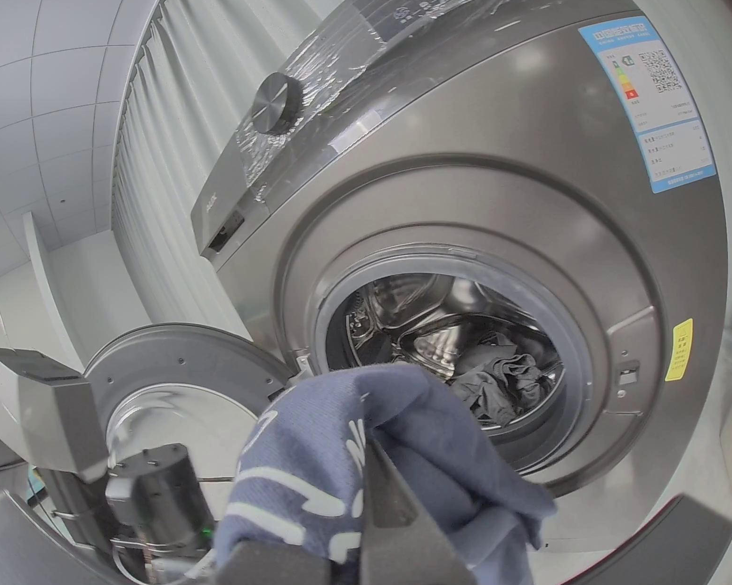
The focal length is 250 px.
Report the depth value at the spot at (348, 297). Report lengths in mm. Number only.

263

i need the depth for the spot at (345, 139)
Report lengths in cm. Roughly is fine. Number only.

18

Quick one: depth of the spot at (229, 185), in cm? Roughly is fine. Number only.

27

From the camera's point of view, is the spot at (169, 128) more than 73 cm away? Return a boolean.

True

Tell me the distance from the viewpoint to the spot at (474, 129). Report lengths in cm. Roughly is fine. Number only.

14

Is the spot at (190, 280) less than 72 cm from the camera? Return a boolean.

False

